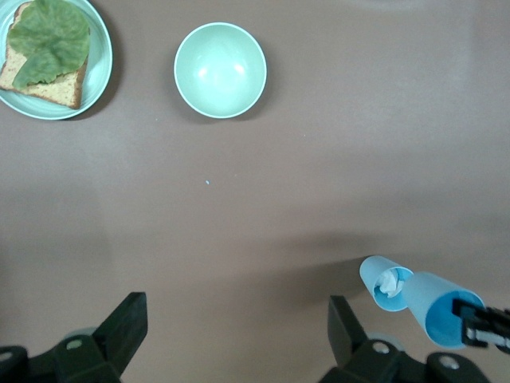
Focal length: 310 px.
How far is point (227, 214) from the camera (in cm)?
54.3
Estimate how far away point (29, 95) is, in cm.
47.4
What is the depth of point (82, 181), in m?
0.520
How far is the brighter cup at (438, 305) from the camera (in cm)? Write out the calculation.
Real span: about 7.1 cm
Edge pixels: (425, 332), (450, 282)
Apparent span = sqrt((450 - 425)^2 + (332 - 282)^2) = 56 px
Distance from the camera = focal length * real span / apparent span = 310 * 7.1 / 56 = 39.3 cm
